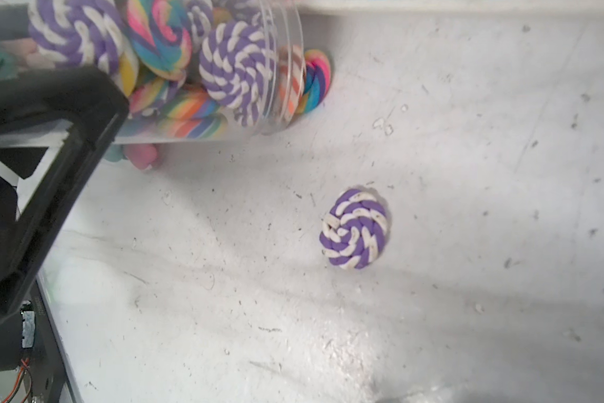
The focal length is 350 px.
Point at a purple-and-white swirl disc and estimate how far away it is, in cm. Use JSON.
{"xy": [356, 228], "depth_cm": 12.2}
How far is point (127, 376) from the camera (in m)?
0.235
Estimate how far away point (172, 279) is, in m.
0.207
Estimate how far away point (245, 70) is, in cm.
11.7
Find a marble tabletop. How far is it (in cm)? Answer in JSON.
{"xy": [571, 310], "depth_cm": 8.4}
